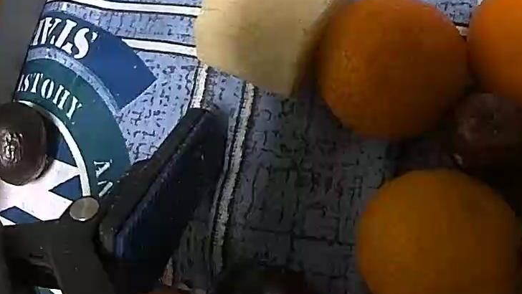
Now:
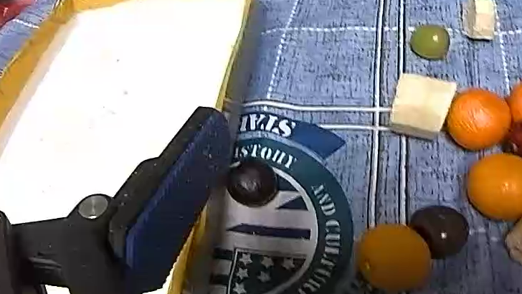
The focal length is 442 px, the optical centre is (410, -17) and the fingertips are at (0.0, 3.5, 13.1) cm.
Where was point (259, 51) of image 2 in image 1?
out of view
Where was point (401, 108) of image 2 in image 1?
[212, 21]
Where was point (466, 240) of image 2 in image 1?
out of view
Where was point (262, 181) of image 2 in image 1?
[22, 141]
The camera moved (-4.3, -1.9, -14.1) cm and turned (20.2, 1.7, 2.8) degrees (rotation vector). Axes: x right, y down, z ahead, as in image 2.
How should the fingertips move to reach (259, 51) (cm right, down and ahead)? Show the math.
Same point in image 1: out of view, so can't triangulate
Depth by eye ≈ 29.8 cm
Right of the camera ≈ -10.7 cm
Down from the camera ≈ 4.8 cm
Offset = (right, down, depth) - fingertips = (-10.7, 4.8, 29.8) - (0.0, 3.5, 13.1) = (-10.7, 1.3, 16.7) cm
Between the fingers? no
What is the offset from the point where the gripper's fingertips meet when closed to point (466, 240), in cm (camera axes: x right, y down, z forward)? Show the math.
Same point in image 1: out of view, so can't triangulate
Depth by eye ≈ 17.8 cm
Right of the camera ≈ 2.6 cm
Down from the camera ≈ 11.9 cm
Offset = (right, down, depth) - fingertips = (2.6, 11.9, 17.8) - (0.0, 3.5, 13.1) = (2.6, 8.4, 4.7) cm
Between the fingers? no
